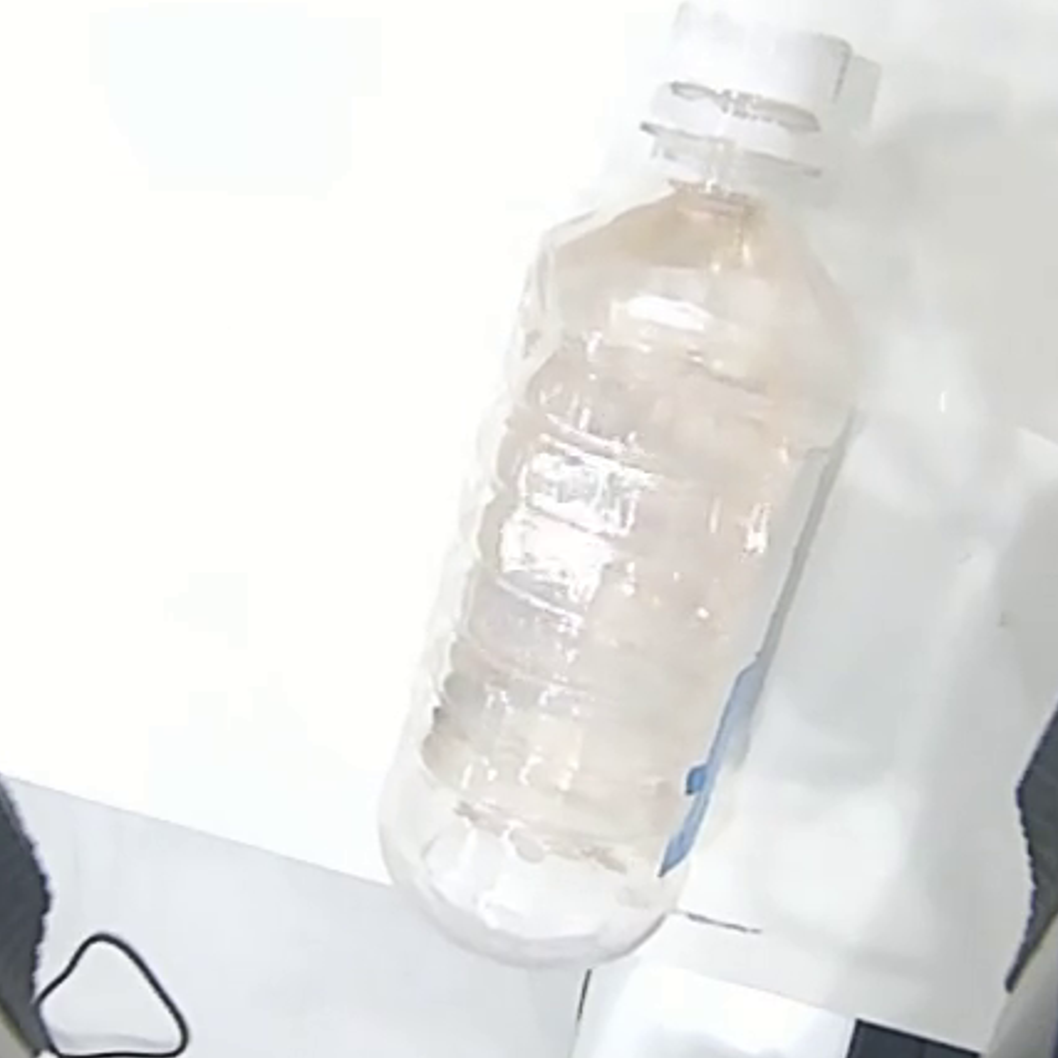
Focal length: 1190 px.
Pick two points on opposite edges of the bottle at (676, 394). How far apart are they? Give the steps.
Real span ≈ 17.4 cm
Opposite edges: (519, 960), (777, 31)
Apparent span = √((777 - 519)² + (960 - 31)²) = 964 px
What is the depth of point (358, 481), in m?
0.28
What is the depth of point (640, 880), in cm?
23.2
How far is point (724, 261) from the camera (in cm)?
19.4
